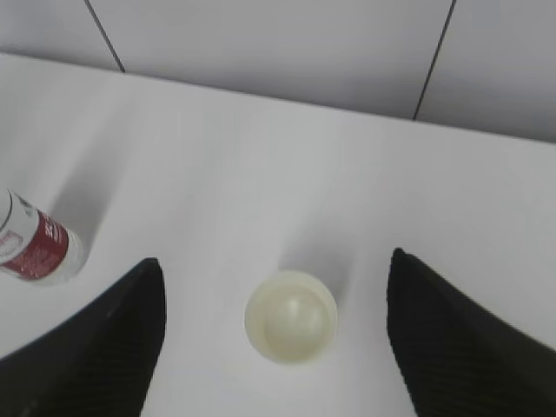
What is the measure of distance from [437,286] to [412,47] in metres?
0.435

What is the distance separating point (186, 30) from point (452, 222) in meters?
0.381

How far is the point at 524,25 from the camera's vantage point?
42.3 centimetres

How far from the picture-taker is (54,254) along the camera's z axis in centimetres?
40.8

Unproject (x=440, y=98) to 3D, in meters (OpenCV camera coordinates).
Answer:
(0.202, -0.118, 0.538)

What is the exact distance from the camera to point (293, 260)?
1.454 feet

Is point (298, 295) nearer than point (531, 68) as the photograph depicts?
Yes

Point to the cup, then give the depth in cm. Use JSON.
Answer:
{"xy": [291, 317], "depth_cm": 36.1}

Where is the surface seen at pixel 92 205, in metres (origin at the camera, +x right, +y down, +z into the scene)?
(-0.215, 0.015, 0.493)

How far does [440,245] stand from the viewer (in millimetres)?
439

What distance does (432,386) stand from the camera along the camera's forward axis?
0.301ft

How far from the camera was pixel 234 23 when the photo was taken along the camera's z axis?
1.633 feet

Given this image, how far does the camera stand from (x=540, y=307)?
403 mm

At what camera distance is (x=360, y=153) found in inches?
19.61

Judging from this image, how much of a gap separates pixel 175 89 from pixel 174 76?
0.049m

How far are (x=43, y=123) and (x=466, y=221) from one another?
1.723 feet

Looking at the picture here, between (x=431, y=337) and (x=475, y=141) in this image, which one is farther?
(x=475, y=141)

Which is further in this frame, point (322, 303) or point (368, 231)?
point (368, 231)
